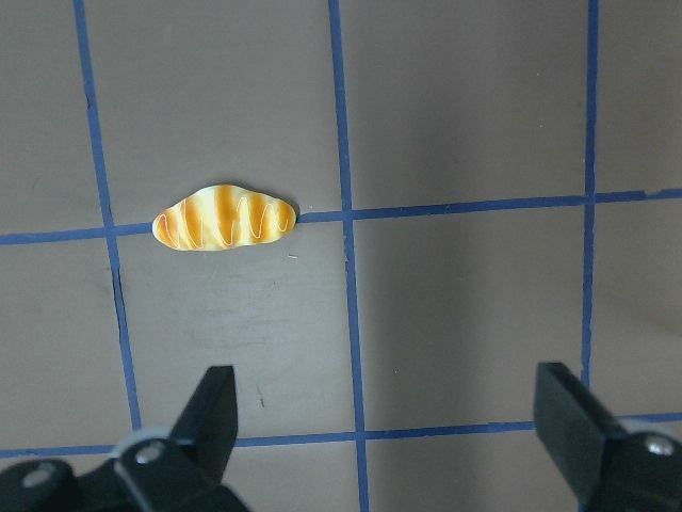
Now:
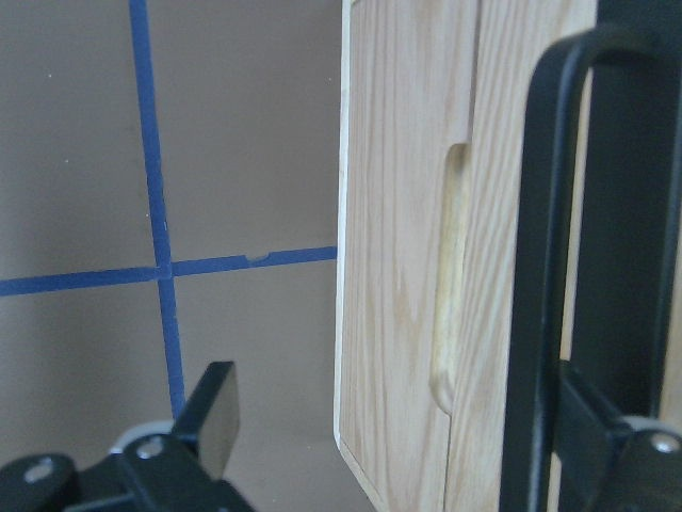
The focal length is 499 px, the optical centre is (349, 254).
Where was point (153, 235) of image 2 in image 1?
[585, 174]
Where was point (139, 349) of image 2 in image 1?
[567, 252]
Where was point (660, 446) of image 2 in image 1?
on the gripper
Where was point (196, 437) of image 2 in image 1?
on the gripper
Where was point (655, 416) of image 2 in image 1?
out of view
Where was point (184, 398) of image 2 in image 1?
[591, 290]
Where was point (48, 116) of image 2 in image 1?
[533, 98]
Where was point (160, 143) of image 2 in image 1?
[596, 112]
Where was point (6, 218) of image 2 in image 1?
[503, 162]
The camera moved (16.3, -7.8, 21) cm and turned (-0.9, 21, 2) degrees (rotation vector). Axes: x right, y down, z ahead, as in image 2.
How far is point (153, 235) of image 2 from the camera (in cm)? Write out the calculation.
Match in image 1: (585, 174)
Lens distortion: small
With the camera's turn undone = (585, 174) rotated by (0.9, -21, -2) degrees = (384, 169)
Shift in x = 384 − 153 = 231 px
Pixels from centre = 384 − 349 = 35 px
Depth = (focal length × move right − pixels from centre × move ahead) / shift = (499 × 16.3 − 35 × 21) / 231 = (8133.7 − 735) / 231 = 7398.7 / 231 = 32.0 cm
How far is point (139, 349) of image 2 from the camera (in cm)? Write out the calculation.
Match in image 1: (567, 252)
Lens distortion: small
With the camera's turn undone = (567, 252) rotated by (0.9, -21, -2) degrees = (371, 241)
Shift in x = 371 − 139 = 232 px
Pixels from centre = 371 − 349 = 22 px
Depth = (focal length × move right − pixels from centre × move ahead) / shift = (499 × 16.3 − 22 × 21) / 232 = (8133.7 − 462) / 232 = 7671.7 / 232 = 33.1 cm
